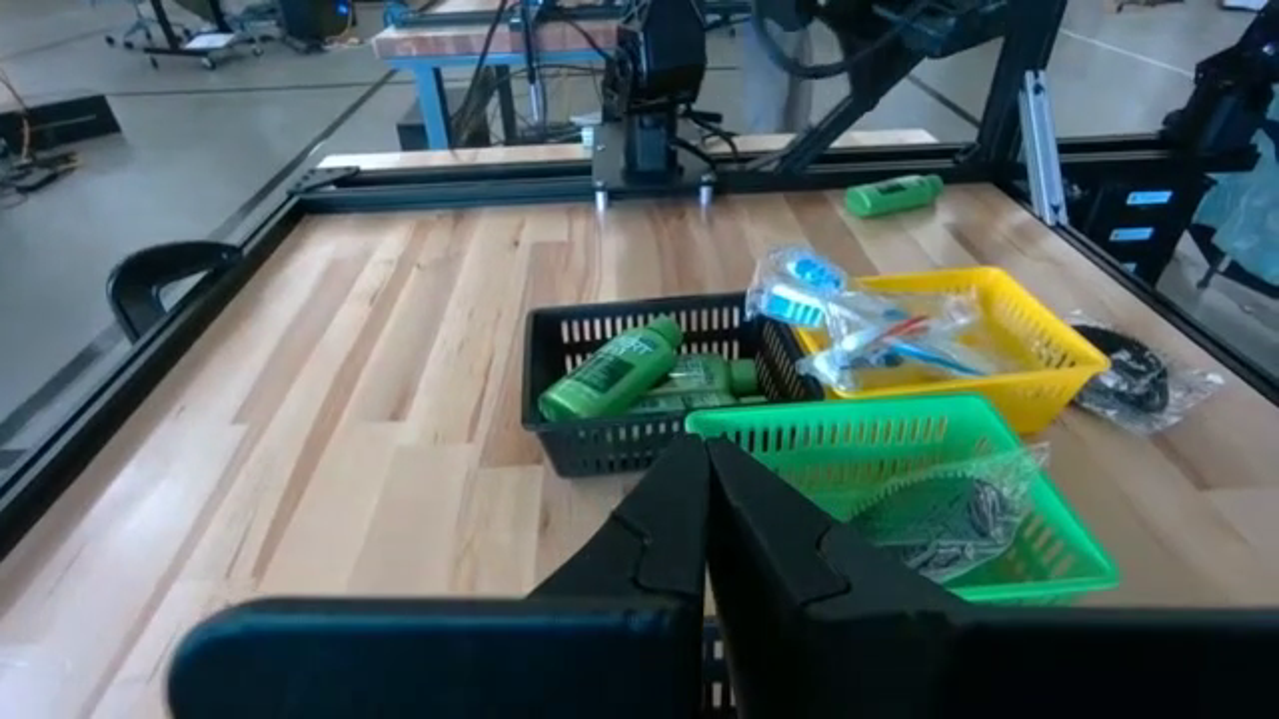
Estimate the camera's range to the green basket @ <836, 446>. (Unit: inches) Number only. 13.2
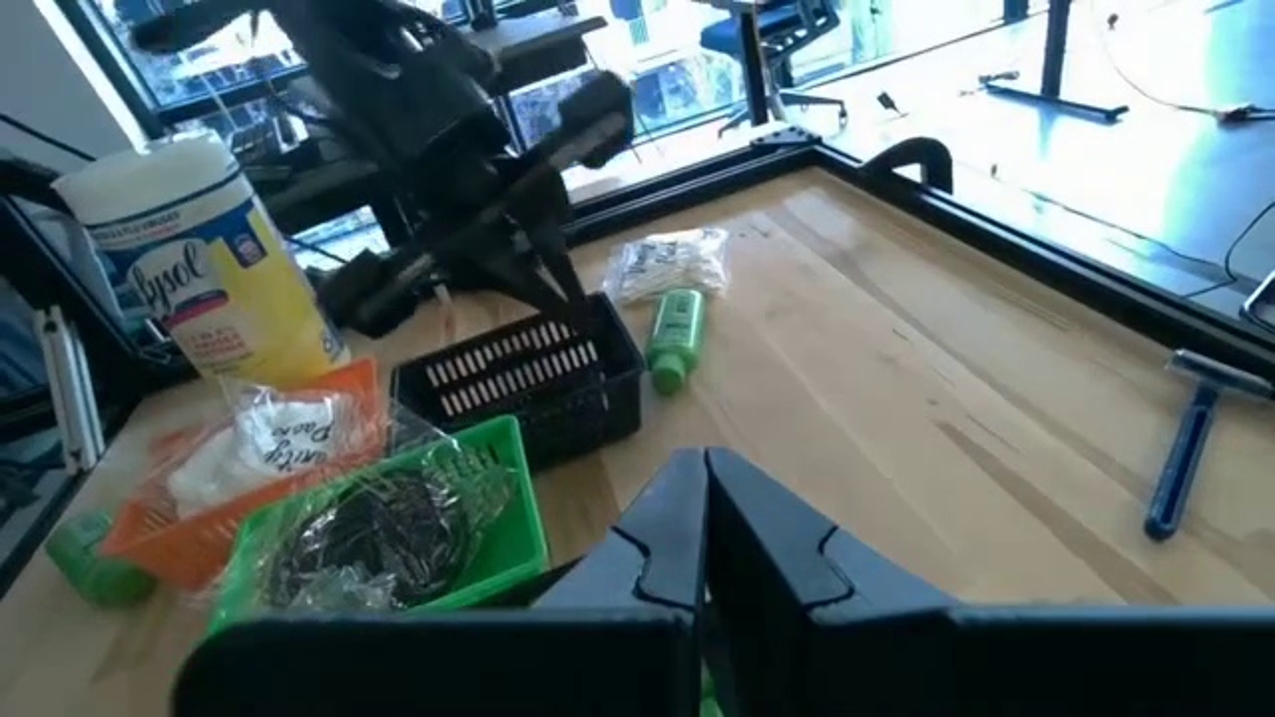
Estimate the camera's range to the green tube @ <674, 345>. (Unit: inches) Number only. 17.2
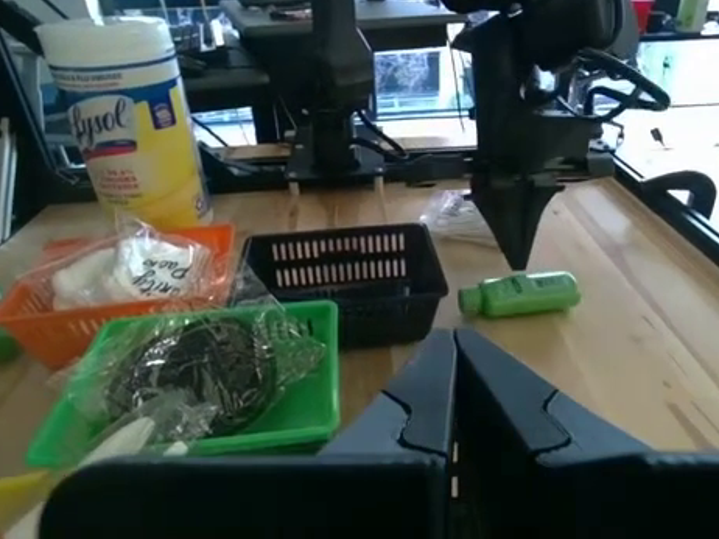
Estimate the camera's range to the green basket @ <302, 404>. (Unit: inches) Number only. 12.8
